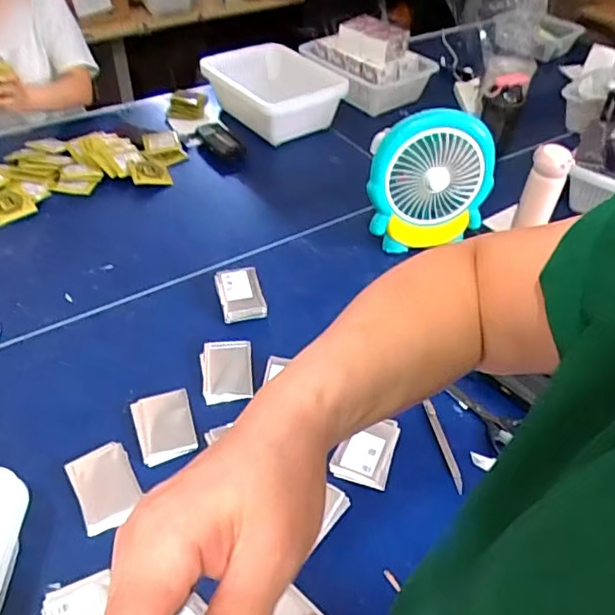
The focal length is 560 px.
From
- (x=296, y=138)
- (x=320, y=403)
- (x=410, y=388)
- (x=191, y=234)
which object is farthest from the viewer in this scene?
(x=296, y=138)

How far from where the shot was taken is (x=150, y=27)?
2.369m

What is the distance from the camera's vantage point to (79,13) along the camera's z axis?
2135mm

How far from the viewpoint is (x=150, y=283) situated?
1.093 metres

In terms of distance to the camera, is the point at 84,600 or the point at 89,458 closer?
the point at 84,600

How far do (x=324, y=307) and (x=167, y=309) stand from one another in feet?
0.957

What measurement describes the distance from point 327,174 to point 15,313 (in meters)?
0.797

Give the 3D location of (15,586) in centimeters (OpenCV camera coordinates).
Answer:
(-35.1, 33.5, 66.4)

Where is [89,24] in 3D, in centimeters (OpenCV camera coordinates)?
(-79.4, -102.6, 201.8)

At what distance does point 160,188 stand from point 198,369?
0.593 m

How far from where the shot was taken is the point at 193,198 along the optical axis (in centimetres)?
133.1

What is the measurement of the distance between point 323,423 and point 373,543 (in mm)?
544

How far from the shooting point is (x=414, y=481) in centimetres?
75.5

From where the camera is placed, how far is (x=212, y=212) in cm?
123.5

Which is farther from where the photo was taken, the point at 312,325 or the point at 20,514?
the point at 312,325

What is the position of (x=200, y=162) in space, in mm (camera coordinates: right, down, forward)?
(-276, -372, 1429)

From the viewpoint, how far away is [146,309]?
1042mm

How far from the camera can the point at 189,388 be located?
86.4 cm

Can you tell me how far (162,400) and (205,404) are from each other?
0.212 ft

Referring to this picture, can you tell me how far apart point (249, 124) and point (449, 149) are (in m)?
0.669

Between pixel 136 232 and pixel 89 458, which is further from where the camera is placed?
pixel 136 232

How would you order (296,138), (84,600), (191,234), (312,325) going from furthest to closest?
(296,138), (191,234), (312,325), (84,600)

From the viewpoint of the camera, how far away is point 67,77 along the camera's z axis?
158.2cm
